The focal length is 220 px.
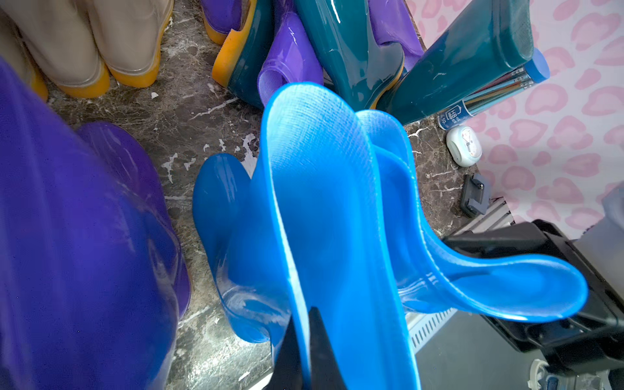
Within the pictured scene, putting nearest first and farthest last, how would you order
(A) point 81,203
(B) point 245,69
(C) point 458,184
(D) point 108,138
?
(A) point 81,203, (D) point 108,138, (B) point 245,69, (C) point 458,184

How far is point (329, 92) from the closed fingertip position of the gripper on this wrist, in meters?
0.09

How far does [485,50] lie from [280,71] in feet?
0.75

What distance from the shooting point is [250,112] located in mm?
387

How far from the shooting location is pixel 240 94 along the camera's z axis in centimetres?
35.7

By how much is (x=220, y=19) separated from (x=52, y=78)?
0.23m

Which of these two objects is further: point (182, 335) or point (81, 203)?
point (182, 335)

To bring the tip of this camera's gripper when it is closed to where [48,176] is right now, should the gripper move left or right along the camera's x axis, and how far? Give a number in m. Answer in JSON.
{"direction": "left", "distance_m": 0.085}

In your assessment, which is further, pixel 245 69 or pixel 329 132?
pixel 245 69

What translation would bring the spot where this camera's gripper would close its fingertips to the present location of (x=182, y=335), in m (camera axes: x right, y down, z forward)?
(-0.157, 0.120, 0.186)

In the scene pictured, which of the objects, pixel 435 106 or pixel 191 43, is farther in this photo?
pixel 191 43

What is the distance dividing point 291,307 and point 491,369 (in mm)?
672

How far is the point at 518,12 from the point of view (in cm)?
23.5

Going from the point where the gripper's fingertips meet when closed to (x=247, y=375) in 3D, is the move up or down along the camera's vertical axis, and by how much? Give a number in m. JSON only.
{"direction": "down", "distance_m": 0.183}

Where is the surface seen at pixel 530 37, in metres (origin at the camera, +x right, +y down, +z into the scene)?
(0.240, -0.157, 0.231)

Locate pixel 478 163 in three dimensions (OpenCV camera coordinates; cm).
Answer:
(55.0, -9.1, 68.8)

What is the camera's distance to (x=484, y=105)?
20.25 inches

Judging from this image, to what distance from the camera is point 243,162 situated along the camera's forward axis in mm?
363

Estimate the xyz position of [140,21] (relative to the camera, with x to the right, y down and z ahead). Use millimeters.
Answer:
(-195, -192, 258)

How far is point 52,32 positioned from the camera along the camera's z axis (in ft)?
0.69

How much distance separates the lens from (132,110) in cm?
31.4

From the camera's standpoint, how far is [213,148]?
34.8 cm

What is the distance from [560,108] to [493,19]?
480mm

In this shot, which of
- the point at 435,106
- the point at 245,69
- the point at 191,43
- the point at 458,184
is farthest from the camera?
the point at 458,184

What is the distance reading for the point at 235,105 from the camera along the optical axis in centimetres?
37.9

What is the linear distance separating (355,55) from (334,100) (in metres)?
0.33

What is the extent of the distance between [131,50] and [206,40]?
0.494 ft
